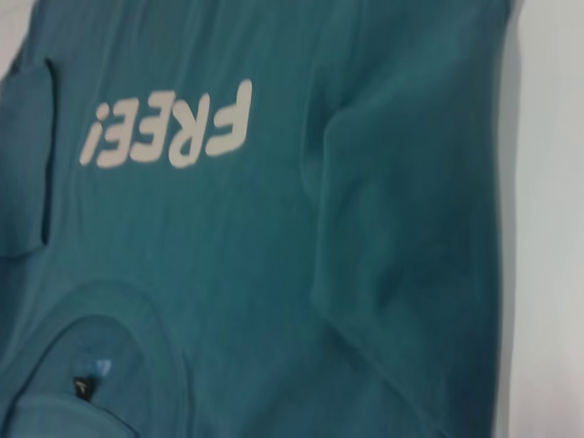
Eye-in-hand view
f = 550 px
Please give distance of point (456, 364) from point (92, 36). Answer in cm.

41.8 cm

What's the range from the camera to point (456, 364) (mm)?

222 mm

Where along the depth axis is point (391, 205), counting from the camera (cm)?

25.5 cm

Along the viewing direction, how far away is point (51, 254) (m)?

0.425 m

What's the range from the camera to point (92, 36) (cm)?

48.5 cm

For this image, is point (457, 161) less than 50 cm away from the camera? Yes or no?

yes

